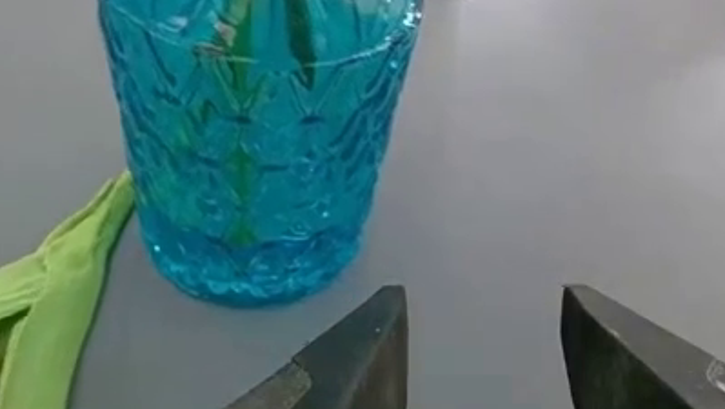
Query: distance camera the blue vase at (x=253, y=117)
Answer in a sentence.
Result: I'd say 4.4 inches.
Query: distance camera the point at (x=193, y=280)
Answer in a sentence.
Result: I'd say 6.2 inches.
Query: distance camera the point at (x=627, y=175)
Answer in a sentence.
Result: I'd say 8.8 inches.
